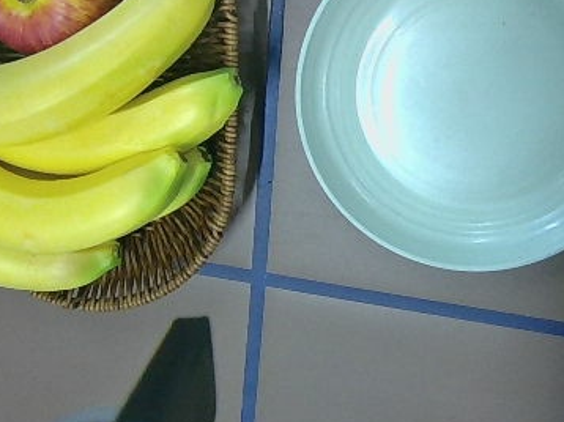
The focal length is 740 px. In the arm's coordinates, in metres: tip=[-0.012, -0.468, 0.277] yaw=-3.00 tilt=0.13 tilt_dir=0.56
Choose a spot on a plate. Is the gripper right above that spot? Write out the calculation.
Plate: at (478, 92)
Spot straight below the gripper: (466, 98)
Error right in the image ≈ 0.007 m
Error up in the image ≈ 0.003 m
Image right, in the arm's axes = (cos(yaw), sin(yaw)) = (cos(-3.00), sin(-3.00)) = (-0.990, -0.141)
Image up, in the arm's axes = (-sin(yaw), cos(yaw)) = (0.141, -0.990)
Move = error right × image right + error up × image up = 0.007 × (-0.990, -0.141) + 0.003 × (0.141, -0.990) = (-0.007, -0.004) m
Goal = tip + move = (-0.012, -0.468) + (-0.007, -0.004) = (-0.019, -0.472) m
Length of the move = √((-0.007)² + (-0.004)²) = 0.008 m
Lined up (within 0.02 m)? 0.008 < 0.02, so yes
